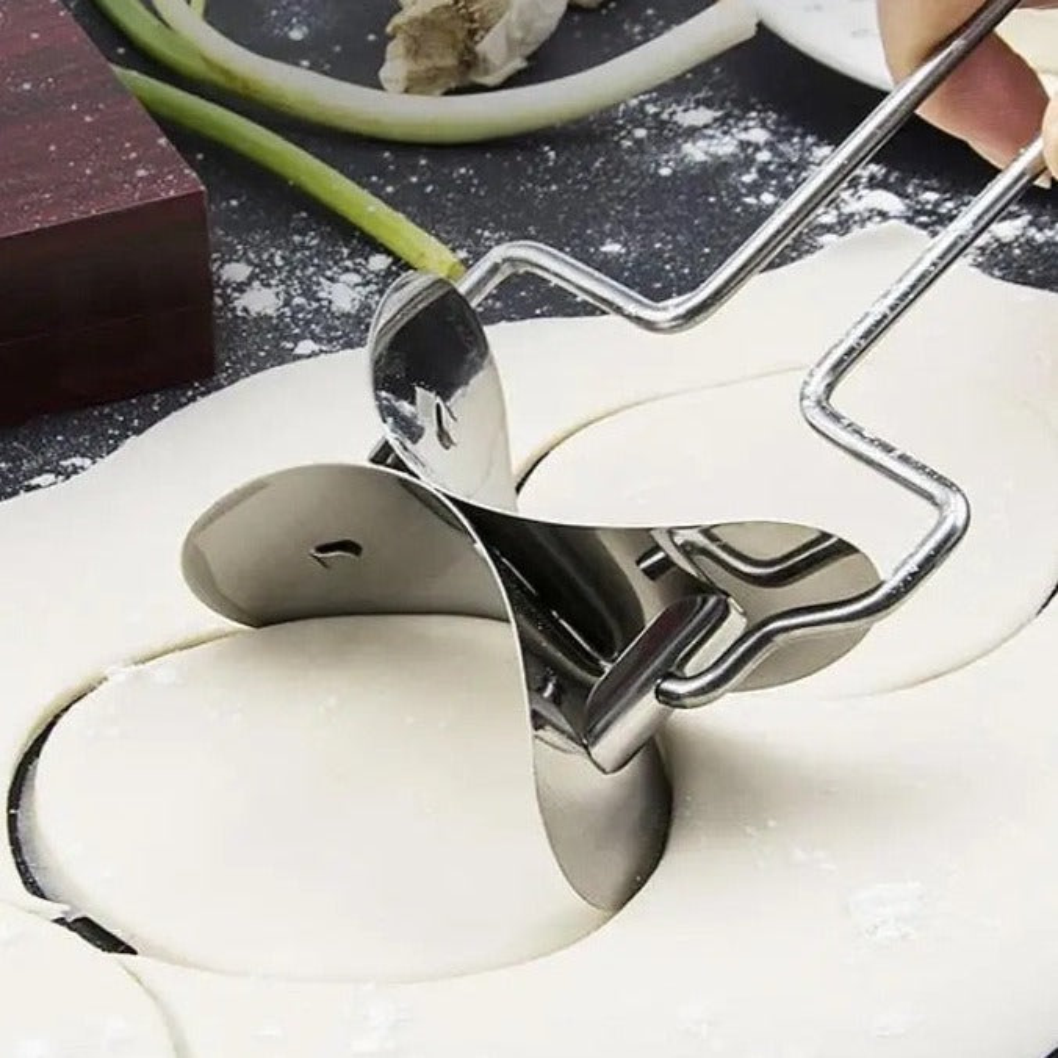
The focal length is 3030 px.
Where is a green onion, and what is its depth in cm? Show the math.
Location: (296, 171)
Edges: (115, 68), (462, 271)
Apparent size = sqrt((462 - 115)^2 + (271 - 68)^2) = 402 px
Physical size: about 7.7 cm
Distance = focal length * physical size / apparent size = 3030 * 7.7 / 402 = 58.0 cm
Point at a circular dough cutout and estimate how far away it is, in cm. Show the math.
Location: (309, 805)
Edges: (32, 795), (539, 819)
Apparent size = sqrt((539 - 32)^2 + (819 - 795)^2) = 508 px
Physical size: about 7.5 cm
Distance = focal length * physical size / apparent size = 3030 * 7.5 / 508 = 44.7 cm
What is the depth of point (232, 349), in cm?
54.9
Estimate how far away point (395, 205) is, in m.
0.59
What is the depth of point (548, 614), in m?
0.44
